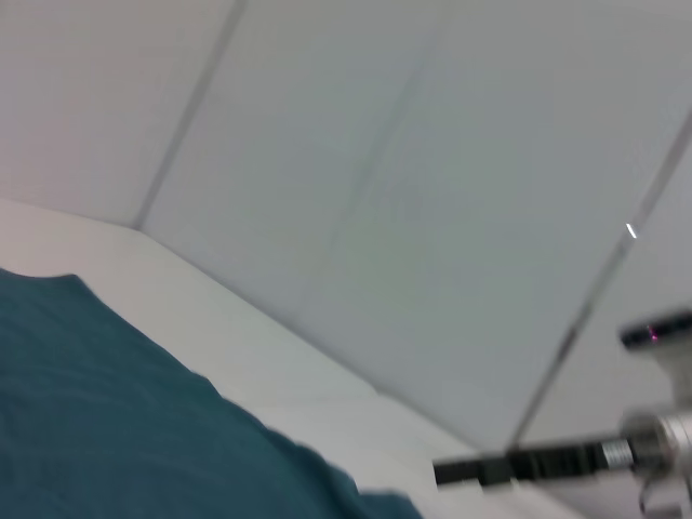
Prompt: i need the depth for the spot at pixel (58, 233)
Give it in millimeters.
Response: Roughly 963mm

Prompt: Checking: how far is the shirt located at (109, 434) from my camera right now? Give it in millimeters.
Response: Roughly 491mm

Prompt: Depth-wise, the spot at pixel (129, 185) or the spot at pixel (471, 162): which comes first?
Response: The spot at pixel (471, 162)

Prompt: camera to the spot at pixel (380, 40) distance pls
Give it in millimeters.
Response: Roughly 1062mm

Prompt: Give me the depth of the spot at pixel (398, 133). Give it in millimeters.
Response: Roughly 1020mm

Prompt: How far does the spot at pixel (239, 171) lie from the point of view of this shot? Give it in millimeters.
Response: Roughly 1162mm

